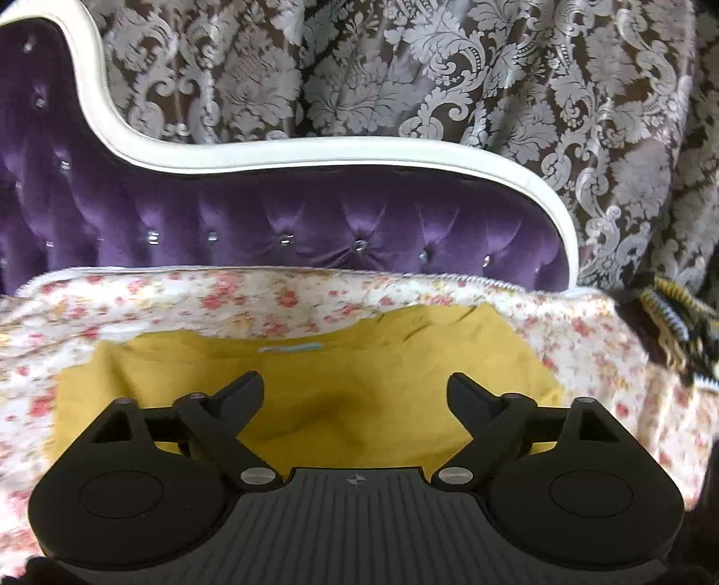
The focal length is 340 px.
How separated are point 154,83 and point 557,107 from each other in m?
0.595

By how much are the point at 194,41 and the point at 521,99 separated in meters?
0.493

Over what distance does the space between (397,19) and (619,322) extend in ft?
1.936

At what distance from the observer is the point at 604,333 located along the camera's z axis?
426 mm

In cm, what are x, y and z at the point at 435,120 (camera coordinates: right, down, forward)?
(11.1, -24.9, 40.6)

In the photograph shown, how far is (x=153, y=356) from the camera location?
10.01 inches

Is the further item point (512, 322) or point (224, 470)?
point (512, 322)

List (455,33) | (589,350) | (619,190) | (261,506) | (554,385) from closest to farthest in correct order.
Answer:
(261,506) < (554,385) < (455,33) < (589,350) < (619,190)

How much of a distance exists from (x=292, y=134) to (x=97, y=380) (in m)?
0.383

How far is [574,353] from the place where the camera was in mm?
370

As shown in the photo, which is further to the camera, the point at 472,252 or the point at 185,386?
the point at 472,252

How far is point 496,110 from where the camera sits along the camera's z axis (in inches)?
17.19

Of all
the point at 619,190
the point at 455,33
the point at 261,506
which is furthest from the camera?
the point at 619,190

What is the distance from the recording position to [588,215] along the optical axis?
49.4 centimetres

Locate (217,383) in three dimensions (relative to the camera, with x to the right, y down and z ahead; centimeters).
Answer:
(-11.0, 6.5, 24.8)

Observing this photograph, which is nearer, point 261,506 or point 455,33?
point 261,506

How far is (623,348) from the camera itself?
0.393 meters

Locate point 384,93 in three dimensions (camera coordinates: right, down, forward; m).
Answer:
(0.039, -0.272, 0.378)

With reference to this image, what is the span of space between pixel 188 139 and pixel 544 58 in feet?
1.775

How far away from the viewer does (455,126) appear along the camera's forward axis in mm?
414

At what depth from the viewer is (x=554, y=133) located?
41.4cm

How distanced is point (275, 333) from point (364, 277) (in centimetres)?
13.8

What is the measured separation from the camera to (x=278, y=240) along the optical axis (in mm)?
416
